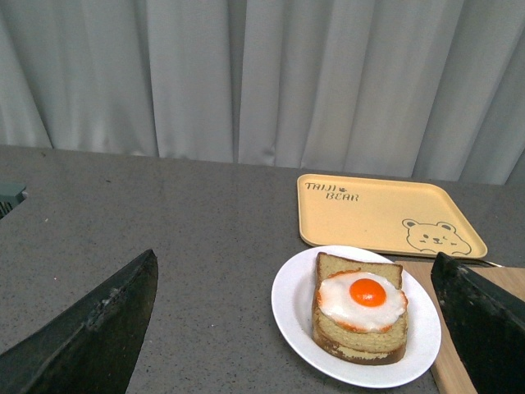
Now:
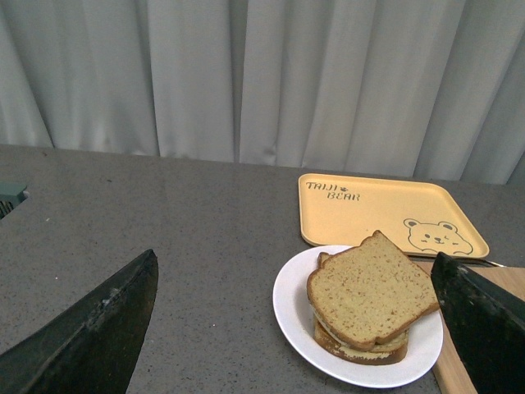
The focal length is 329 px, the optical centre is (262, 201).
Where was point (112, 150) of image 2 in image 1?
[111, 151]
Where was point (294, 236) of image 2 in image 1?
[293, 237]
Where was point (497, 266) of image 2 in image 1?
[495, 266]
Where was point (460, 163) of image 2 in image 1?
[459, 164]
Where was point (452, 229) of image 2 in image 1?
[450, 229]
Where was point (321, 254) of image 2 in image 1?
[319, 254]
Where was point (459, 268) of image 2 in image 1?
on the gripper
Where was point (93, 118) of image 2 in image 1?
[92, 119]
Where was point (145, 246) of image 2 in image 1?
[144, 247]
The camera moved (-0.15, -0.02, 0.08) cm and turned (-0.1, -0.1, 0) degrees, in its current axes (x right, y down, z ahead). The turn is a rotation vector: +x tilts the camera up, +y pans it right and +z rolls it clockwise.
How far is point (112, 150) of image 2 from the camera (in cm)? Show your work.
Match in image 1: (111, 151)
Lens distortion: small
Corrected for the turn = (111, 151) rotated by (0.1, 0.1, 0) degrees = (112, 150)
Parallax in x = 112 - 112 = 0 px, too small to triangulate
Depth: about 77.0 cm
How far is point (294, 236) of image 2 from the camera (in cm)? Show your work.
Match in image 1: (293, 237)
Lens distortion: small
Corrected for the turn = (293, 237) rotated by (0.1, 0.1, 0) degrees = (294, 236)
Parallax in x = 294 - 294 = 0 px, too small to triangulate
Depth: about 54.9 cm
